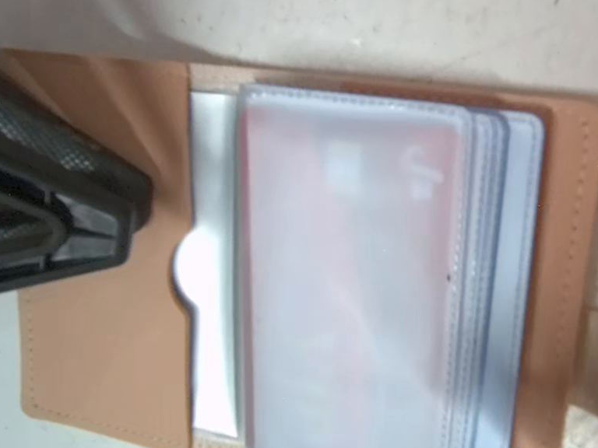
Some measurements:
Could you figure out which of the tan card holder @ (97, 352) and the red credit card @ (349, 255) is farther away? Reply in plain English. Between the red credit card @ (349, 255) and the tan card holder @ (97, 352), the one that lies farther from the camera is the tan card holder.
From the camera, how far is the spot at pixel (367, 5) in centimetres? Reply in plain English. The z-distance from the camera to the spot at pixel (367, 5) is 11.3 cm.
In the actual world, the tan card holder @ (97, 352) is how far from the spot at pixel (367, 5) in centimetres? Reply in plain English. Going straight from the tan card holder @ (97, 352) to the spot at pixel (367, 5) covers 12.5 cm.
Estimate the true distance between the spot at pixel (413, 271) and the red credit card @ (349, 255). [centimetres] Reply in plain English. In the real scene, the spot at pixel (413, 271) and the red credit card @ (349, 255) are separated by 1.5 cm, point to point.
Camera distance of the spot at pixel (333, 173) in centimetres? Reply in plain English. The camera sees the spot at pixel (333, 173) at a depth of 11.6 cm.
